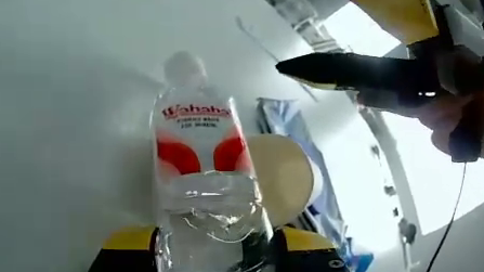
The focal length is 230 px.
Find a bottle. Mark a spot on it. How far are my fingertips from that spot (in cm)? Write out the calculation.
Where the fingertips would meet: at (207, 221), depth ~ 12.4 cm
Bottle: at (214, 233), depth ~ 9.5 cm
Forward = object depth - fingertip depth = 9.5 - 12.4 = -2.9 cm
Right of the fingertips ~ 0.4 cm
Down from the fingertips ~ -0.6 cm
Straight-line distance = sqrt(forward**2 + right**2 + down**2) = sqrt((-2.9)**2 + 0.4**2 + (-0.6)**2) = 3.0 cm
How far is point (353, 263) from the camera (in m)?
0.246
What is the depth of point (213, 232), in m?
0.096
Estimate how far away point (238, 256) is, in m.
0.091
